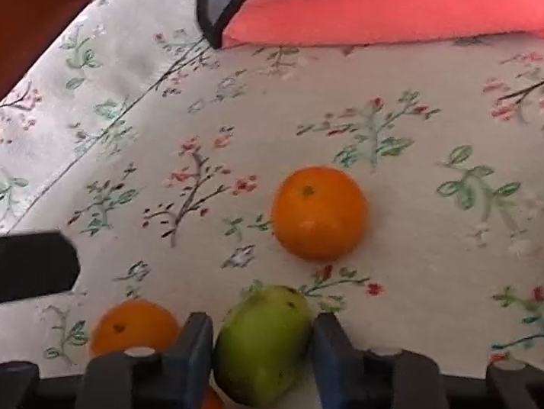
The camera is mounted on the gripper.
In this shot, the vertical image direction of the orange at (319, 208) with respect to the green fruit at (264, 336) is up.
depth from camera, the green fruit at (264, 336) vs the orange at (319, 208): closer
